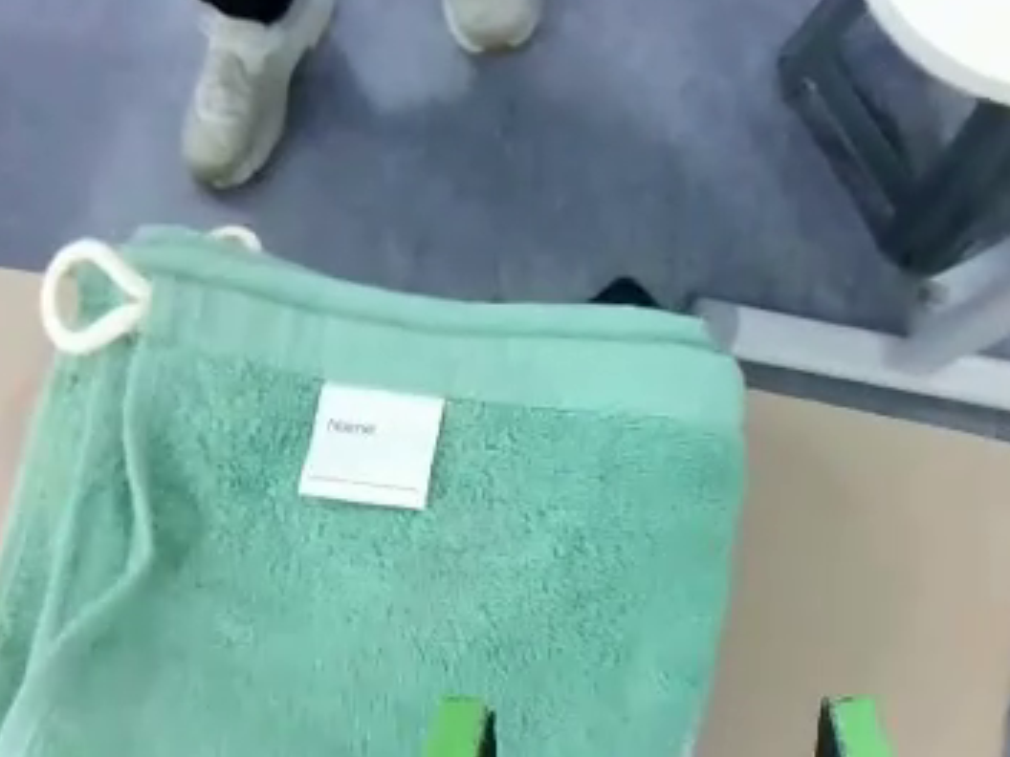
Prompt: Depth to the green towel at (210,658), please. Measure in cm.
Response: Maybe 24.1 cm.

Prompt: How far should the jaws open to grab the white label at (377,437)? Measure in cm.
Response: About 3.2 cm, judging by the image.

Prompt: what is distance of the white label at (377,437) to the camera
Measure in cm.
Response: About 25.6 cm.

